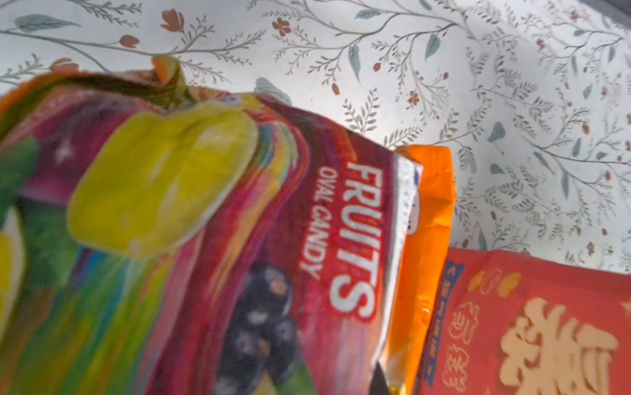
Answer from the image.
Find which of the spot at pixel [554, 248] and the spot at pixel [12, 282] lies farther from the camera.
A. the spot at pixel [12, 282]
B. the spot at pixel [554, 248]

B. the spot at pixel [554, 248]

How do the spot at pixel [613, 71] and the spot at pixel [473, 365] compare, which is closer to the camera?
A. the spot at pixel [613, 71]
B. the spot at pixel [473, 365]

B. the spot at pixel [473, 365]

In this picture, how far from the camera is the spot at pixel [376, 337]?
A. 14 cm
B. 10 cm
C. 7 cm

C. 7 cm

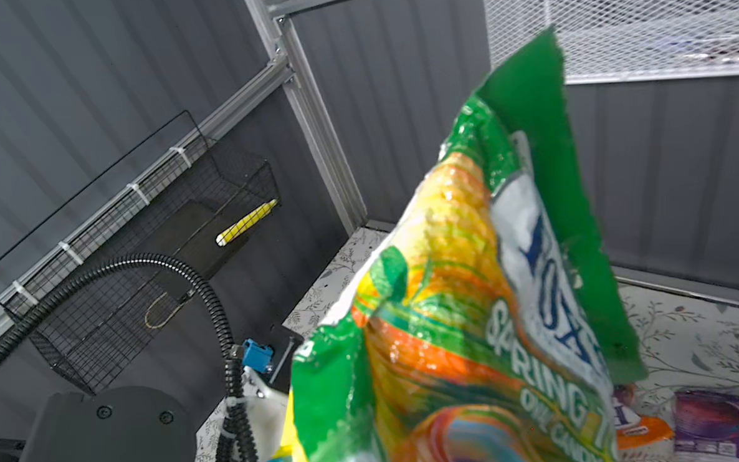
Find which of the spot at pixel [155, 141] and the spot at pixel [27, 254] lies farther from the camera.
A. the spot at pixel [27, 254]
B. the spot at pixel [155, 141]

B. the spot at pixel [155, 141]

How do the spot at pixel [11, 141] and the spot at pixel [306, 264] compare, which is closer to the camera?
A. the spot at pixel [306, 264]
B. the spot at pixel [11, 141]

B. the spot at pixel [11, 141]

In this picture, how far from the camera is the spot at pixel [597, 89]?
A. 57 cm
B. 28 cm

A. 57 cm

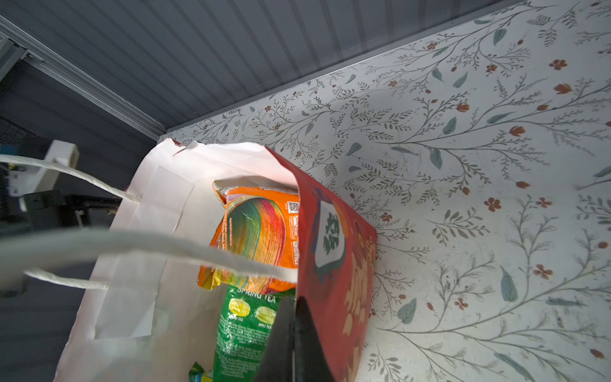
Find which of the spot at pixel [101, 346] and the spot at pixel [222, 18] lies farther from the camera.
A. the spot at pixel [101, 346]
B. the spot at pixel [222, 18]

B. the spot at pixel [222, 18]

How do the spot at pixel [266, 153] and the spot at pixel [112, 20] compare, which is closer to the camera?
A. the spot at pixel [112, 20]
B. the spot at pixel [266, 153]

B. the spot at pixel [266, 153]

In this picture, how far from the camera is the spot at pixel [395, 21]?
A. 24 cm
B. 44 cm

B. 44 cm

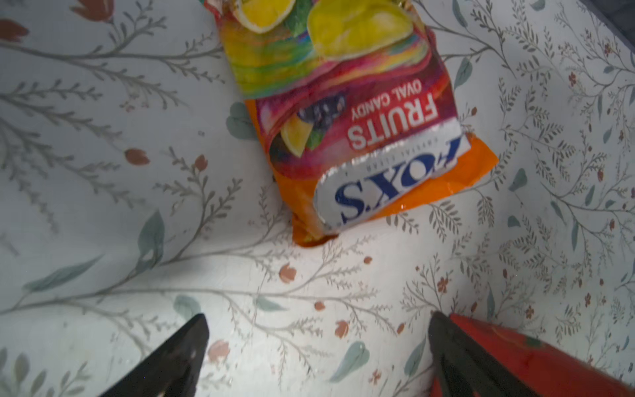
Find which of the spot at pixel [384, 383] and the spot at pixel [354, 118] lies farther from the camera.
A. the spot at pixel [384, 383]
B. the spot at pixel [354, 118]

A. the spot at pixel [384, 383]

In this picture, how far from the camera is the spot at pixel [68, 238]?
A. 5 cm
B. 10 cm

B. 10 cm

